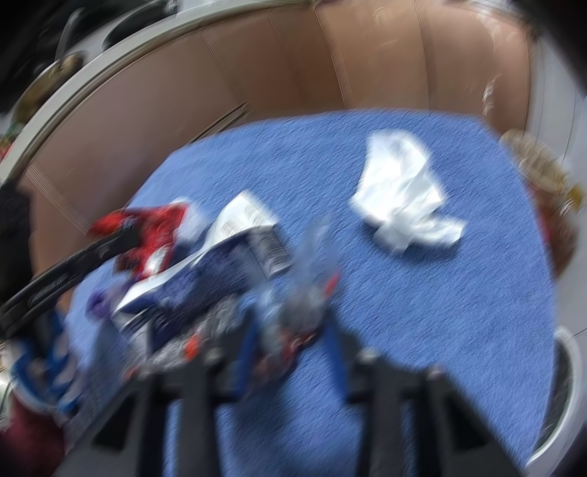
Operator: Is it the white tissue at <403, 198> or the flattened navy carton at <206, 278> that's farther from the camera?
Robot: flattened navy carton
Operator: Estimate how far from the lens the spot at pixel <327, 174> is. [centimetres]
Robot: 19.2
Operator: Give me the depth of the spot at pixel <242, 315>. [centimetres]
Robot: 14.5
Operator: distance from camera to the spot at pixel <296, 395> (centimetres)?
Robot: 10.8
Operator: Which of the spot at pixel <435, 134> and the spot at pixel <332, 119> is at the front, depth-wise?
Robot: spot at pixel <435, 134>
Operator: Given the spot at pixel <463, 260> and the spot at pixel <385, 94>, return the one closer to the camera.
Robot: spot at pixel <463, 260>
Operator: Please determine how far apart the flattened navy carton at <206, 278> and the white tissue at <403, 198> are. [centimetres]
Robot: 12.9
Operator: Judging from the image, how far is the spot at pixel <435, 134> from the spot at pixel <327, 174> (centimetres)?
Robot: 13.1
